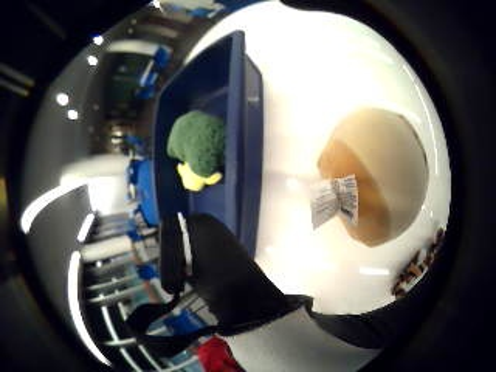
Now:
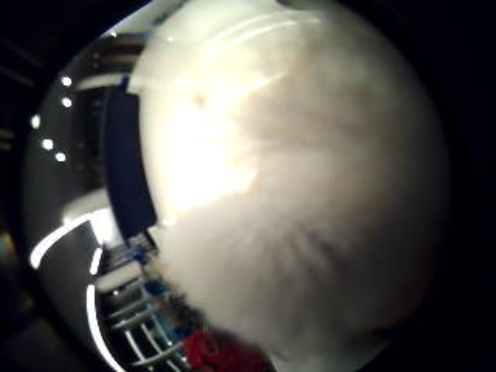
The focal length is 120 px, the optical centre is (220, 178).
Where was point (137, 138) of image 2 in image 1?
[262, 160]
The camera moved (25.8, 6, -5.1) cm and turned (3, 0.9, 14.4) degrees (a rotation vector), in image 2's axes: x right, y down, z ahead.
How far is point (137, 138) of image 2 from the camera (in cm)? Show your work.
Same point in image 1: (262, 160)
Lens distortion: too large to triangulate
Depth by eye: about 24.5 cm
